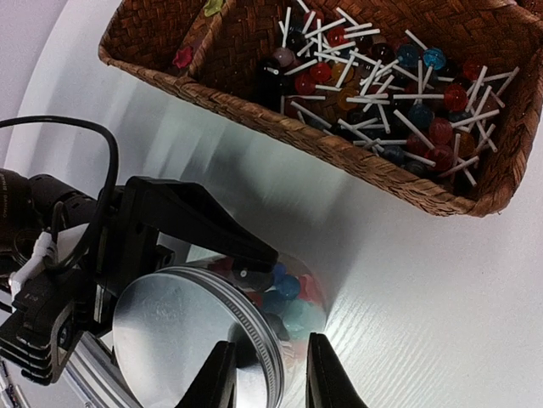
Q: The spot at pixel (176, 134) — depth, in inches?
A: approx. 9.1 inches
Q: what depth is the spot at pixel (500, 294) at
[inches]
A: approx. 5.3 inches
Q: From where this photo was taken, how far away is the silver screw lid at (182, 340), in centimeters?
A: approx. 10.4 centimeters
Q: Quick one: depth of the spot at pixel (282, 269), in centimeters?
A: approx. 16.2 centimeters
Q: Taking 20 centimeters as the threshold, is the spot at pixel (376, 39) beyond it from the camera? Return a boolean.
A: false
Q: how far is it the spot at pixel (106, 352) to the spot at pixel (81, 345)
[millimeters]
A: approx. 43 millimeters
